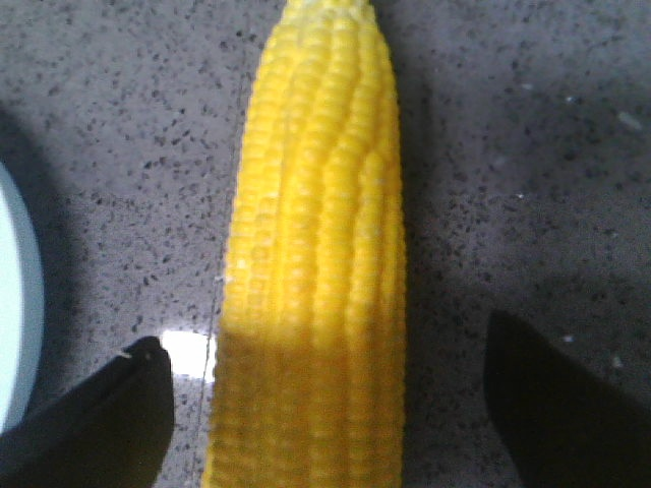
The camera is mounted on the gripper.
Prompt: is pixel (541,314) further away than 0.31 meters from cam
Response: nope

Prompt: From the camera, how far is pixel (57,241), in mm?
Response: 186 millimeters

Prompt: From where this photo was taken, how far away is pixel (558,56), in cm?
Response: 15.7 centimeters

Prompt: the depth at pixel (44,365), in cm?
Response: 18.2 centimeters

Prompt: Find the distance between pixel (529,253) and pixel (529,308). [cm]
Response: 1.6 centimeters

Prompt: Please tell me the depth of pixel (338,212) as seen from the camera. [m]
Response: 0.121 meters

